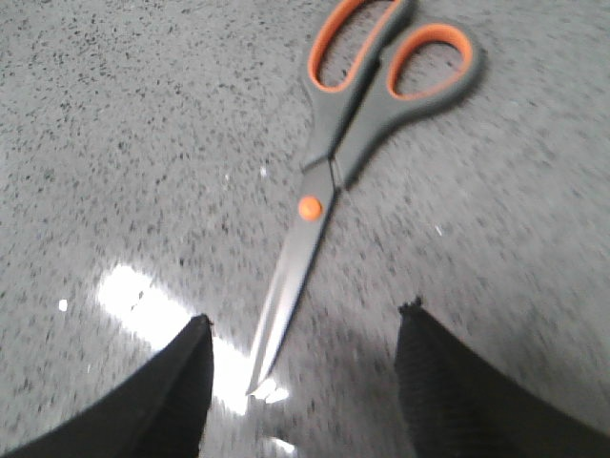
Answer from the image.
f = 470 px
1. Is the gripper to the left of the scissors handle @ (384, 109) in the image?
yes
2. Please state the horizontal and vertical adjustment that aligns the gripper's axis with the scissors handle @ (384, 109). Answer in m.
right: 0.036 m, up: 0.043 m
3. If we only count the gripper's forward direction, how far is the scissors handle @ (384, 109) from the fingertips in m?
0.118 m
